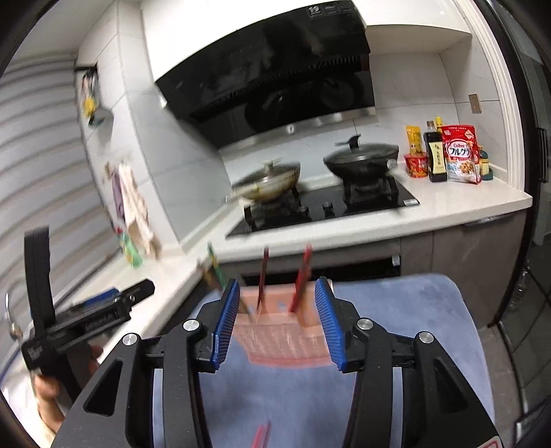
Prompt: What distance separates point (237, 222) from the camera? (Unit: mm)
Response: approximately 1014 millimeters

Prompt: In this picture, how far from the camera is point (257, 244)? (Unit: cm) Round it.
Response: approximately 72 centimeters

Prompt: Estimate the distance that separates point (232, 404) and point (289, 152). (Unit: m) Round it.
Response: approximately 1.12 meters

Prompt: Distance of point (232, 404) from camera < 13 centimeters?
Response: no

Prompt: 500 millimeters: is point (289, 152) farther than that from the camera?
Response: yes

